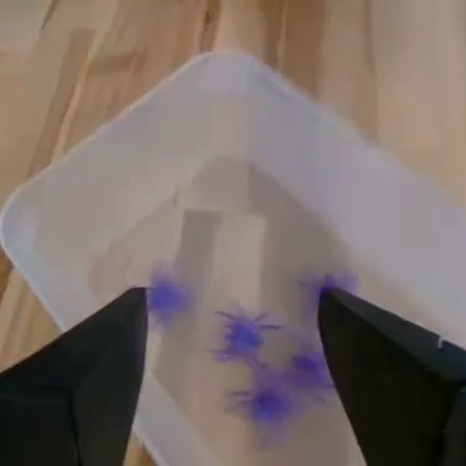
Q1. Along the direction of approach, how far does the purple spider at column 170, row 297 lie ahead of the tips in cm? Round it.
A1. 8

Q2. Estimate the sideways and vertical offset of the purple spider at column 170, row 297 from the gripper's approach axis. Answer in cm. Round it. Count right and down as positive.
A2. (-2, 4)

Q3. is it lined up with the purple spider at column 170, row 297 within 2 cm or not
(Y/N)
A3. N

